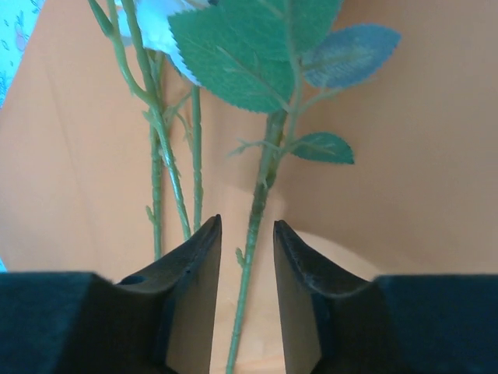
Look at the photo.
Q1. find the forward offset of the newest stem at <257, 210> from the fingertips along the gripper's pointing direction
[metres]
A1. 0.010 m

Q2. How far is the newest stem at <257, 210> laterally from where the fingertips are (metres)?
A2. right 0.005 m

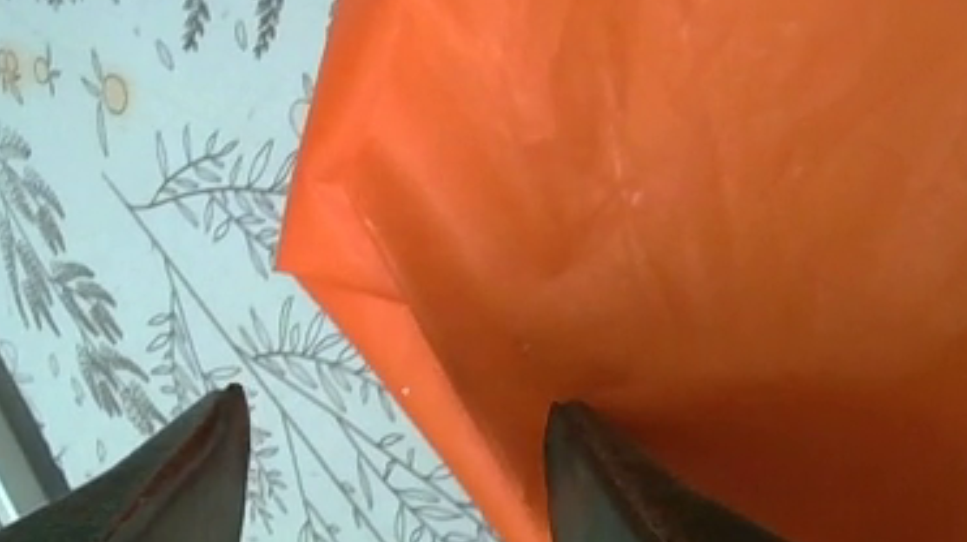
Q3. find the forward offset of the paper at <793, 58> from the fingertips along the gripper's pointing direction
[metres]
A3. 0.017 m

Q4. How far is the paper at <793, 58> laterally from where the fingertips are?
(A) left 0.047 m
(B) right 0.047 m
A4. (B) right 0.047 m

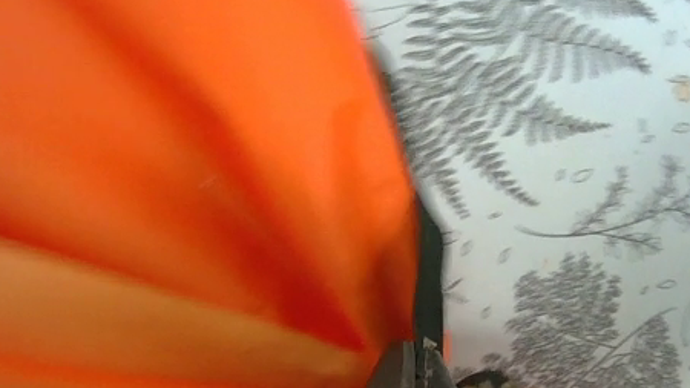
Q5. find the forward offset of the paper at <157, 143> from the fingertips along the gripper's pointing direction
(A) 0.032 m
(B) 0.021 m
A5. (A) 0.032 m

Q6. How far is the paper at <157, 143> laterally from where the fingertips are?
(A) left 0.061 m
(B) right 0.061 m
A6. (A) left 0.061 m

